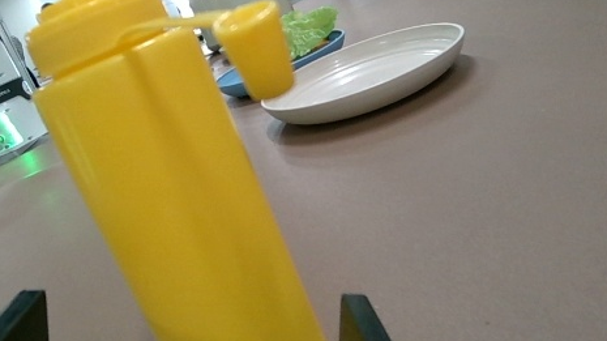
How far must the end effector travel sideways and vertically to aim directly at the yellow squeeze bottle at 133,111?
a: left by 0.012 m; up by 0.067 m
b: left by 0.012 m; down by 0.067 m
a
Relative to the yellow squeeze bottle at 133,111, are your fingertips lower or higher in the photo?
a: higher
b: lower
b
